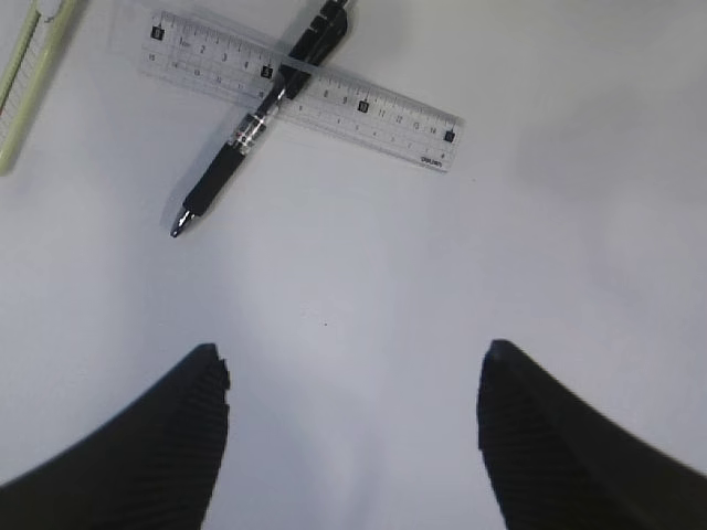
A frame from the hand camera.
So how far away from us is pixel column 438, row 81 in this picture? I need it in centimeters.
28.2cm
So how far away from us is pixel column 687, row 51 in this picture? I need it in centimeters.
29.7cm
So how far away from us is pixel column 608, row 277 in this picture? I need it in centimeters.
31.7cm
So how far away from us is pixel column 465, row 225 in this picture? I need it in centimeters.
30.0cm
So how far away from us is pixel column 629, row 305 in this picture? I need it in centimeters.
32.2cm
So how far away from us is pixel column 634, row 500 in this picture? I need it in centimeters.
6.4cm
